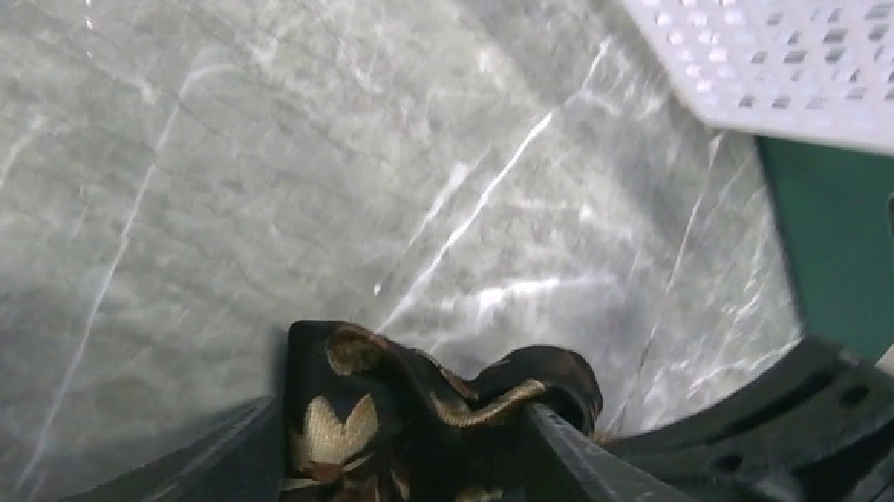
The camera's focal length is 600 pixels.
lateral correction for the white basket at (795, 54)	right
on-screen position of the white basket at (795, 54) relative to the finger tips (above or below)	above
